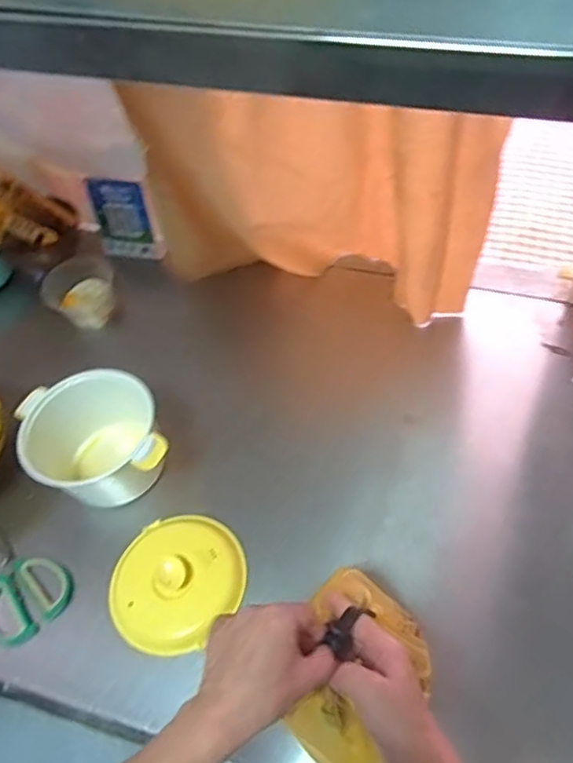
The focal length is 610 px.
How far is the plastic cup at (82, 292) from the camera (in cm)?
104.1
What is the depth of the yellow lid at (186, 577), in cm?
77.6
